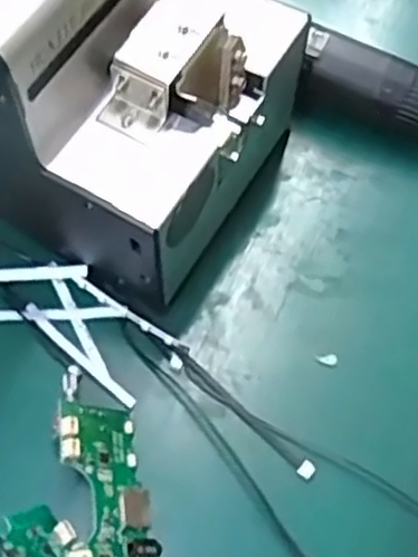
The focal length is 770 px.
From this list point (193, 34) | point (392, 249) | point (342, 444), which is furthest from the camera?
point (392, 249)

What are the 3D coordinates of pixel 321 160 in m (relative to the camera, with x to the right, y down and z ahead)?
(0.056, -0.060, 0.392)

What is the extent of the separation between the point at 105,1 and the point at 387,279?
180 mm

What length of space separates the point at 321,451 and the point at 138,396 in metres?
0.078

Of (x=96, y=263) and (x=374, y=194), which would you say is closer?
(x=96, y=263)

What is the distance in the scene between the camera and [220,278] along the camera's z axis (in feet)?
1.198

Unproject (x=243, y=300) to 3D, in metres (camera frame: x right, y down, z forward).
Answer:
(0.015, 0.010, 0.360)

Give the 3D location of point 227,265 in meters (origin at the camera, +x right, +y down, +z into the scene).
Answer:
(0.008, -0.007, 0.368)

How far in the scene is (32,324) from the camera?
0.346 meters

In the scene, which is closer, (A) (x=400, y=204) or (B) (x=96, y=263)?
(B) (x=96, y=263)

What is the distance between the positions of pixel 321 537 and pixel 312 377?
0.208ft

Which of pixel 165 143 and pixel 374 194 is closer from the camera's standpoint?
pixel 165 143

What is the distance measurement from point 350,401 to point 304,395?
0.019 metres

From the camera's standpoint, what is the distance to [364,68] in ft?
1.246

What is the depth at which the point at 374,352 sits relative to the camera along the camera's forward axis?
0.350 meters

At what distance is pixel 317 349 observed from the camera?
13.80 inches

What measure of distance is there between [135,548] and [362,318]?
0.138m

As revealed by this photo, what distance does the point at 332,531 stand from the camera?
0.318 metres

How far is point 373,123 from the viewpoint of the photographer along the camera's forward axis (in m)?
0.387

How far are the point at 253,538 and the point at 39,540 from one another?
0.083 m

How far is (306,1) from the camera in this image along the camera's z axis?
43.3cm

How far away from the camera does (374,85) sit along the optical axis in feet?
1.245

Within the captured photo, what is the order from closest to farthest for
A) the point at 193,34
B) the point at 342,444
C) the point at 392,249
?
1. the point at 193,34
2. the point at 342,444
3. the point at 392,249
